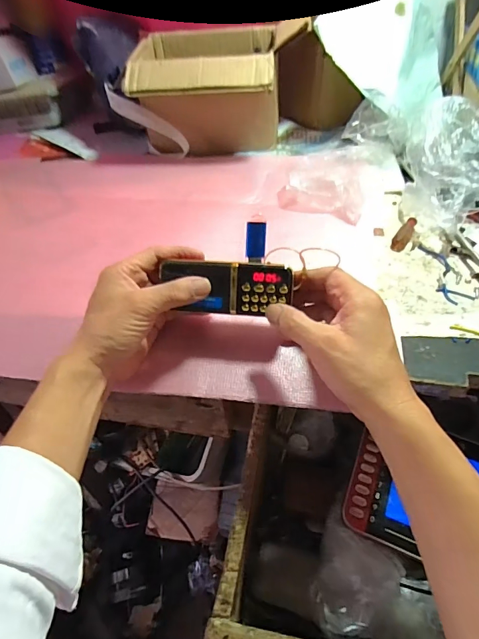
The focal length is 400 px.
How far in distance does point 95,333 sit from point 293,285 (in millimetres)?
173

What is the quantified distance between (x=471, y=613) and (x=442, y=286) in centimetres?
29.0

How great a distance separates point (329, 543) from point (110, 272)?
1.028 feet

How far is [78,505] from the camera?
298mm

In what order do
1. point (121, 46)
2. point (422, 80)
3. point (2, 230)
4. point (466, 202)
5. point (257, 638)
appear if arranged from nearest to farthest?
point (257, 638) < point (466, 202) < point (2, 230) < point (422, 80) < point (121, 46)

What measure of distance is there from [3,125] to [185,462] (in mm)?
762

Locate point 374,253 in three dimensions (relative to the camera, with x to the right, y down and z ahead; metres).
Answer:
(0.155, -0.076, 0.459)

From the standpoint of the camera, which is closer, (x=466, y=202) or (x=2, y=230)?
(x=466, y=202)

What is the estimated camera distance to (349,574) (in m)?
0.33

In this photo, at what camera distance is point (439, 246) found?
1.532 ft

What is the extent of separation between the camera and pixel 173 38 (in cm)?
64.7

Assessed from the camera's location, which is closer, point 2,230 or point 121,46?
point 2,230

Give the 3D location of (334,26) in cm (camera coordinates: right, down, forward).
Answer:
(12.8, -39.5, 54.1)

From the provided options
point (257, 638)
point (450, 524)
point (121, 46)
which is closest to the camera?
point (450, 524)

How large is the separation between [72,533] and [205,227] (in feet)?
1.30

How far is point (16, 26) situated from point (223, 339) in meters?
0.78

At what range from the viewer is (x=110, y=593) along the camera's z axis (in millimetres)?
931

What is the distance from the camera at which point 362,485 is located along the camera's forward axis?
1.262 ft

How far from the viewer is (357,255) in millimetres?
457

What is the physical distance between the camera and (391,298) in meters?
0.41

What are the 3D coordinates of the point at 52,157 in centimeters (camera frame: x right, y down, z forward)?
(-33.4, -29.0, 71.6)

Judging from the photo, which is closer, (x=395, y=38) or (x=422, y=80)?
(x=395, y=38)

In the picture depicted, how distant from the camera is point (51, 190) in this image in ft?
2.02
